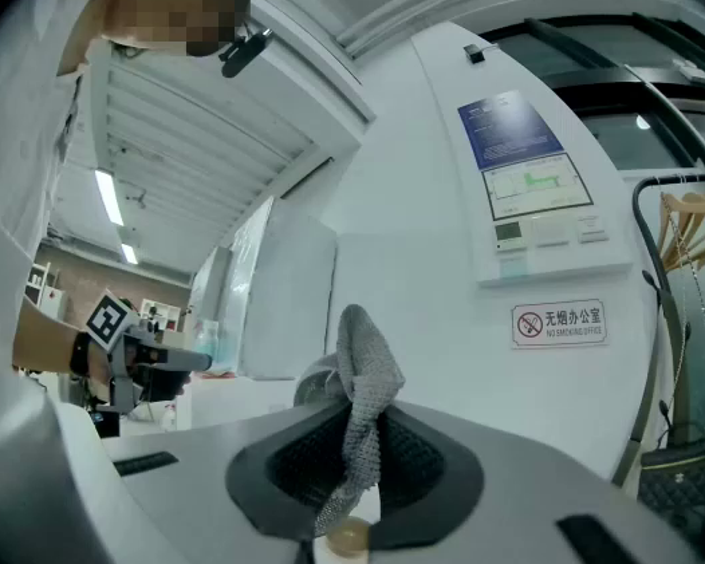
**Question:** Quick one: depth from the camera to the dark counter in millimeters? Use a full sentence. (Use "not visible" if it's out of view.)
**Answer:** not visible

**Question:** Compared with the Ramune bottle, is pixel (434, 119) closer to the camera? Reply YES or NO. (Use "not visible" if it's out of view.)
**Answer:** not visible

